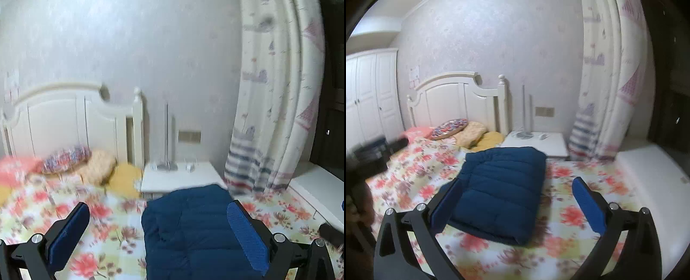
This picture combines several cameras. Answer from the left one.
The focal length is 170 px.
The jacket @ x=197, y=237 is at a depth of 28.5 cm.
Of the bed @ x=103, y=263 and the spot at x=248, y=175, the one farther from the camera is the spot at x=248, y=175.
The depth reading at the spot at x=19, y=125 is 108.0 cm.
